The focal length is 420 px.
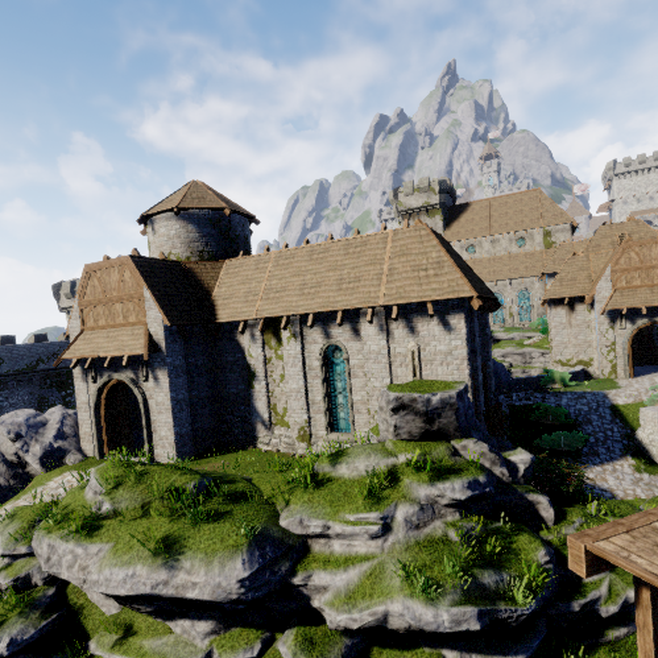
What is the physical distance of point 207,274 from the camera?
21.5 metres

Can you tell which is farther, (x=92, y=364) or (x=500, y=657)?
(x=92, y=364)

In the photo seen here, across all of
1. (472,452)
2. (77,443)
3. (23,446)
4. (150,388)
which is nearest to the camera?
(472,452)

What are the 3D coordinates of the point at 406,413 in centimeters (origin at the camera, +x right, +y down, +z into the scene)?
(237, 256, 1266)

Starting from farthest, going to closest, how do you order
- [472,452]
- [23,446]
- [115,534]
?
[23,446], [472,452], [115,534]

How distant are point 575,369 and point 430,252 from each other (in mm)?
19898

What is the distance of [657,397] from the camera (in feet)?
70.1

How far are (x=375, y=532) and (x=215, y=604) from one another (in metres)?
4.23

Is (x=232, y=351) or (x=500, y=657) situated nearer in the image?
(x=500, y=657)

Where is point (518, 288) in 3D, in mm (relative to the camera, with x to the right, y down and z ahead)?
(22691, -4846, 49749)

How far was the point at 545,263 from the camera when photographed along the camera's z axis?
48.7 meters

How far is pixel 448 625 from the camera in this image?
360 inches

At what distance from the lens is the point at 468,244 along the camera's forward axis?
180ft

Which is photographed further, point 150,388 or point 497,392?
point 497,392

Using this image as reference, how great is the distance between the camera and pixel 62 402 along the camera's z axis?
41579 mm

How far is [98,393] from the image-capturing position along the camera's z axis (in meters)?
19.9

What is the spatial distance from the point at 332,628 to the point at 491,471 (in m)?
6.35

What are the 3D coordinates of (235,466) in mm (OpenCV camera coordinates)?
(-3576, 5277, 16214)

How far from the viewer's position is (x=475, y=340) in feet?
51.4

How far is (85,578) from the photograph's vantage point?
10.6 meters

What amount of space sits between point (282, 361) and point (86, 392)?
32.1ft

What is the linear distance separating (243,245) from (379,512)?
1706 cm

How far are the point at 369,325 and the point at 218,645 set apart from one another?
11.1 meters
